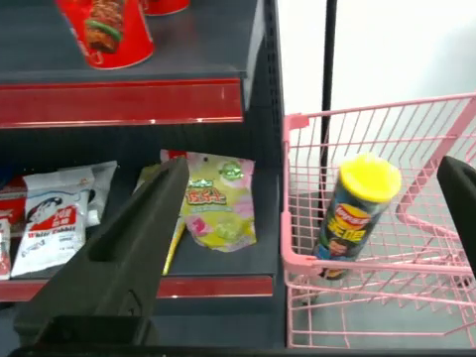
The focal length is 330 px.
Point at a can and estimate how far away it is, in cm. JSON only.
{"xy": [368, 186], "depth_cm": 37.2}
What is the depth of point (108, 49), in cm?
30.5
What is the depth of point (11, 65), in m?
0.341
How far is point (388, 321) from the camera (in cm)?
104.1
